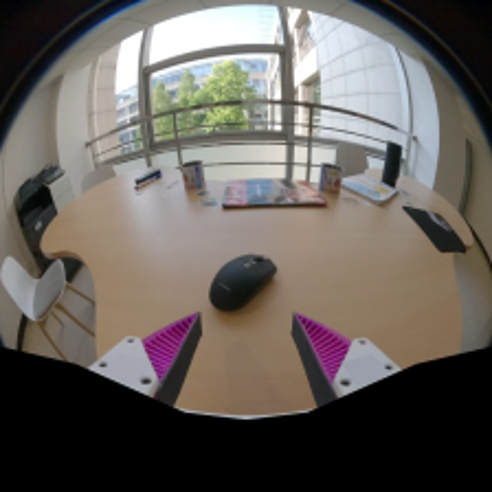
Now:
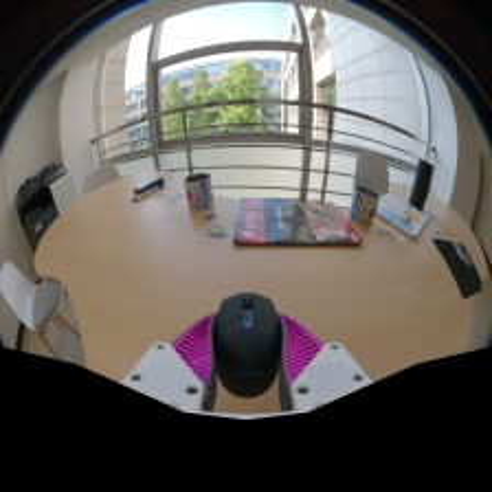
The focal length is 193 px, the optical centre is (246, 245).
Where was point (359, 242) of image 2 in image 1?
[324, 204]
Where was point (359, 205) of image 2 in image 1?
[325, 177]
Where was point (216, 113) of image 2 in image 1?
[203, 115]
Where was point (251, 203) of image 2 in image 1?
[236, 180]
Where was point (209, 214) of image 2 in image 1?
[202, 191]
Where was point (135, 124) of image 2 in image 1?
[124, 128]
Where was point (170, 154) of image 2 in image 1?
[161, 154]
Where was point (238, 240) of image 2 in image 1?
[225, 204]
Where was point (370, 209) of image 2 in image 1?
[334, 180]
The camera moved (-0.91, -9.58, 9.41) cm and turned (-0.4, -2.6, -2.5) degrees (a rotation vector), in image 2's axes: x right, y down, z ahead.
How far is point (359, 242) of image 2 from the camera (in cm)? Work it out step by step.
Same point in image 1: (324, 204)
Lens distortion: too large to triangulate
Depth: about 36.4 cm
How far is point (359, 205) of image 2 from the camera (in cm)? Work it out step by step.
Same point in image 1: (325, 177)
Lens distortion: too large to triangulate
Depth: about 40.8 cm
